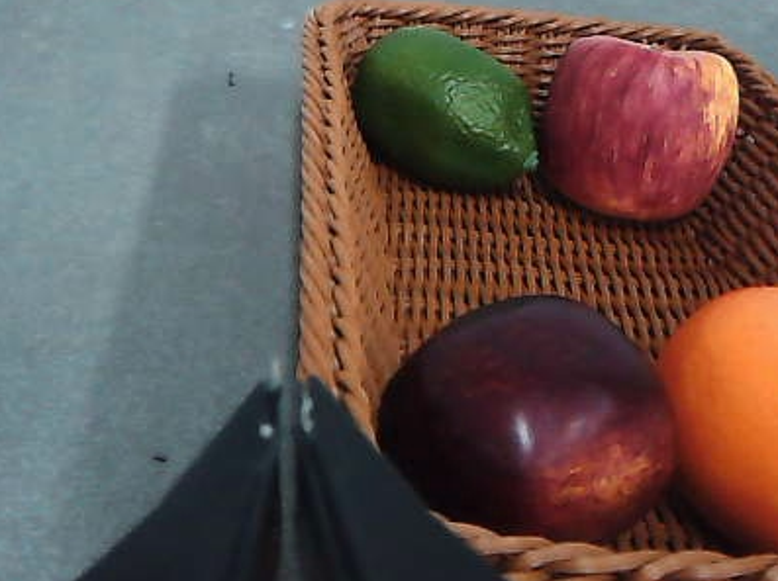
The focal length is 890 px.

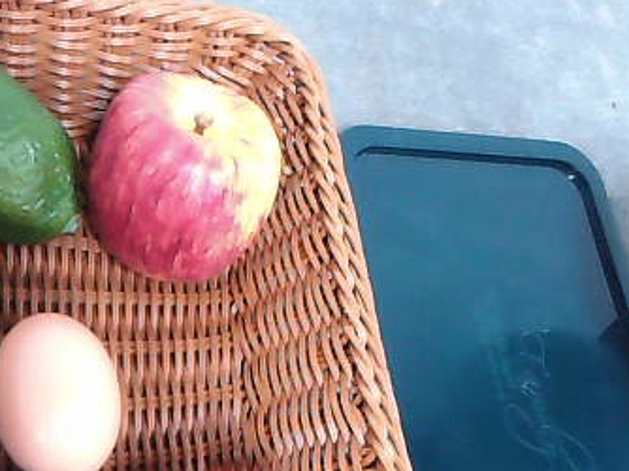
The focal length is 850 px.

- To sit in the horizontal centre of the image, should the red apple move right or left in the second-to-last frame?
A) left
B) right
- A
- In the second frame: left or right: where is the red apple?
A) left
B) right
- A
